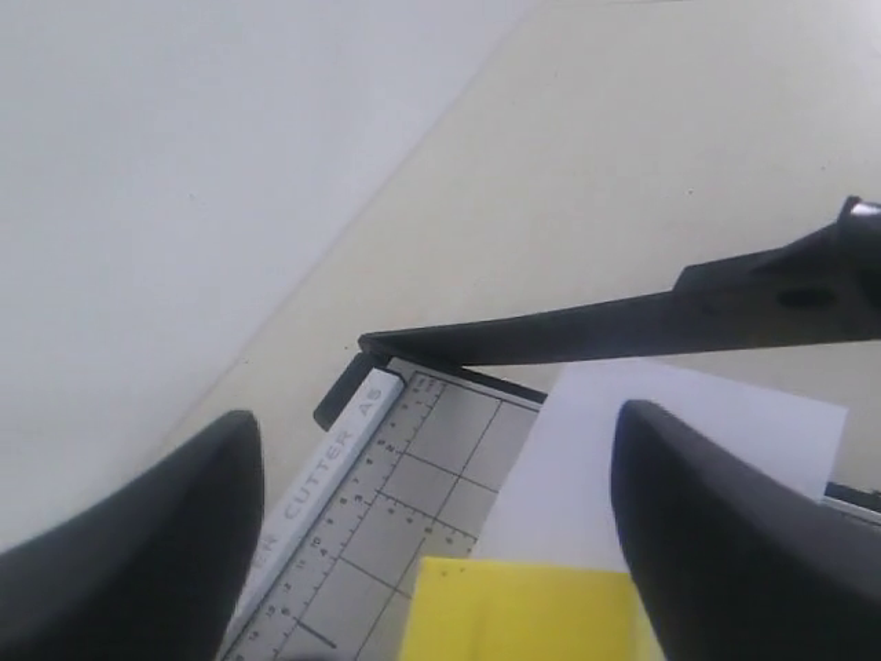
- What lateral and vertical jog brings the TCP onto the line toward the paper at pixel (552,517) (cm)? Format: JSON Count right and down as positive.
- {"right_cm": 4.2, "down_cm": 9.7}
